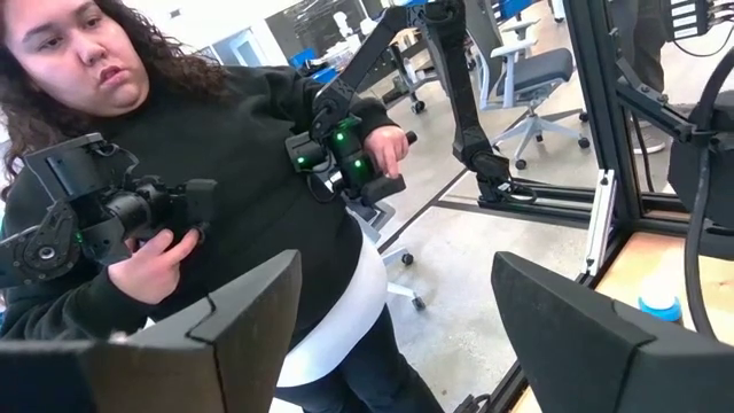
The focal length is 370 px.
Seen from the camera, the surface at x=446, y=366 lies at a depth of 1.485 meters.
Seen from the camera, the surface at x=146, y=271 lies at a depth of 0.380 meters.
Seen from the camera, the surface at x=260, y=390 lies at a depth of 0.078 meters.
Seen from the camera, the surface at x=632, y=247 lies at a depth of 0.536 meters.
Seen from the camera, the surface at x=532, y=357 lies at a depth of 0.085 meters.
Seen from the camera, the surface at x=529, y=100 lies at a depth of 2.355 meters.
